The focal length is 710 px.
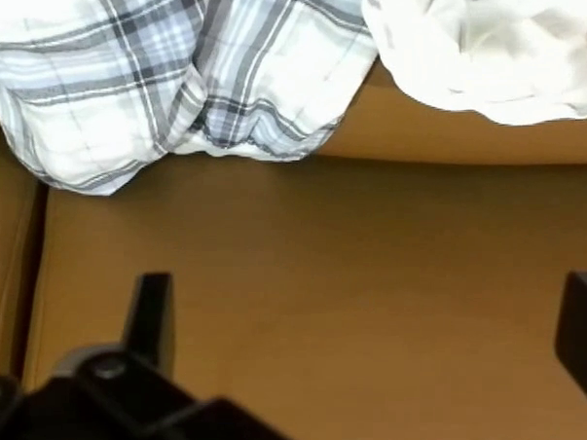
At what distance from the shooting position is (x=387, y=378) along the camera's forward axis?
1.796 ft

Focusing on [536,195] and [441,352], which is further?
[536,195]

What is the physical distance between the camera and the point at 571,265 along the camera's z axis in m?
0.664

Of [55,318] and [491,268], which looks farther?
[491,268]

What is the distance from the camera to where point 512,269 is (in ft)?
2.111

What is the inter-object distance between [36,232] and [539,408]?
42.9 cm

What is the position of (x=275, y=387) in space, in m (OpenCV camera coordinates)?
(-0.013, 0.124, 0.525)

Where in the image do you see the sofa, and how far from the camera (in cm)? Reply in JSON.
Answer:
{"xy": [311, 267], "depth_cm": 59.6}

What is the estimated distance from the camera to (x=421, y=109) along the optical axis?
1.990 feet

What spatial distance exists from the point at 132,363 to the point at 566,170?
2.272 feet

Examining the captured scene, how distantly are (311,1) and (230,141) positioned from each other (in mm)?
148

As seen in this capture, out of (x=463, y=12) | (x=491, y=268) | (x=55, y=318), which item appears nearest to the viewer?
(x=463, y=12)

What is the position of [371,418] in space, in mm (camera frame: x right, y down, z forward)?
(56, 145, 525)

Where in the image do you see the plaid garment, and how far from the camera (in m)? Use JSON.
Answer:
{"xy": [96, 53], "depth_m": 0.452}

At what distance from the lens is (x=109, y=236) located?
1.904 feet

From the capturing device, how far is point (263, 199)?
63.1cm

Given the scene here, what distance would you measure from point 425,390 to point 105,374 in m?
0.467

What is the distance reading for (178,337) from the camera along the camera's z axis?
0.537 metres

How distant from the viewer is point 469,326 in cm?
59.9
